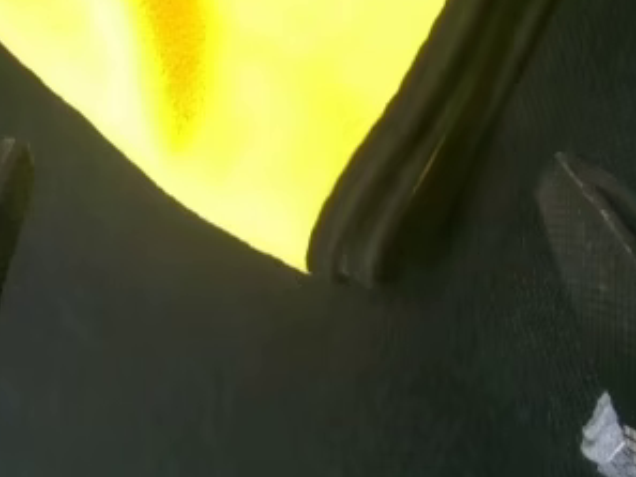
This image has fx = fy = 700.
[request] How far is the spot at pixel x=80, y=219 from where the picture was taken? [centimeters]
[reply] 27.5
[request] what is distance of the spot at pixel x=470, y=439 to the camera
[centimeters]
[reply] 21.5
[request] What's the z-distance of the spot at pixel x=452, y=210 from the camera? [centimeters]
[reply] 21.3
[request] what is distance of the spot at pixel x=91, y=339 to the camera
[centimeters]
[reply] 27.4
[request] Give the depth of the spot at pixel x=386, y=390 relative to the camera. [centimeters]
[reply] 22.4
